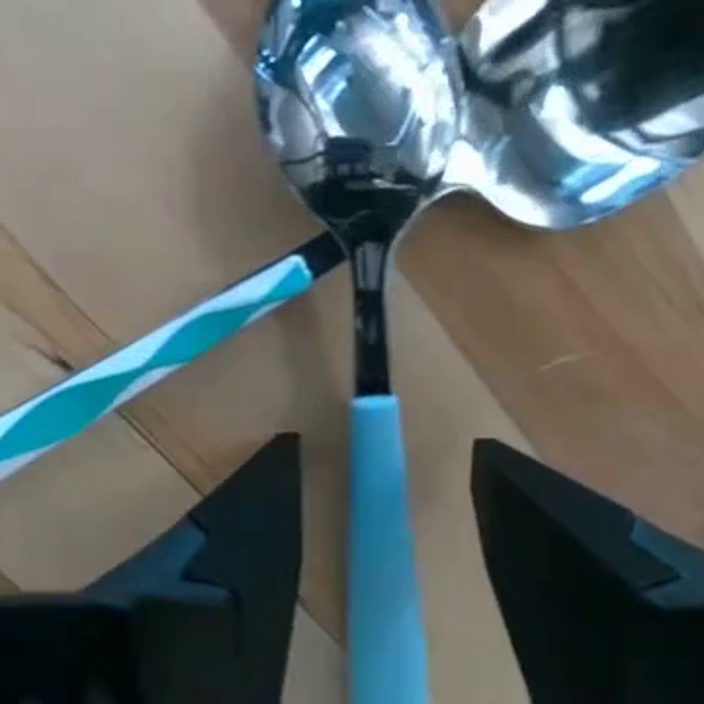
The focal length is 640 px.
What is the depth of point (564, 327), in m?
0.110
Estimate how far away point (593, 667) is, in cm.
6.6
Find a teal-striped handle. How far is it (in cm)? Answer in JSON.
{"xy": [42, 440], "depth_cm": 9.7}
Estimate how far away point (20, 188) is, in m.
0.097
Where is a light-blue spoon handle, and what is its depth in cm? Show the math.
Position in the image: (378, 487)
Endpoints: (348, 551), (412, 548)
Size in the image = sqrt((412 - 348)^2 + (551 - 548)^2) = 64 px
Actual size: about 1.0 cm
Depth = focal length * actual size / size in the image = 640 * 1.0 / 64 = 10.0 cm
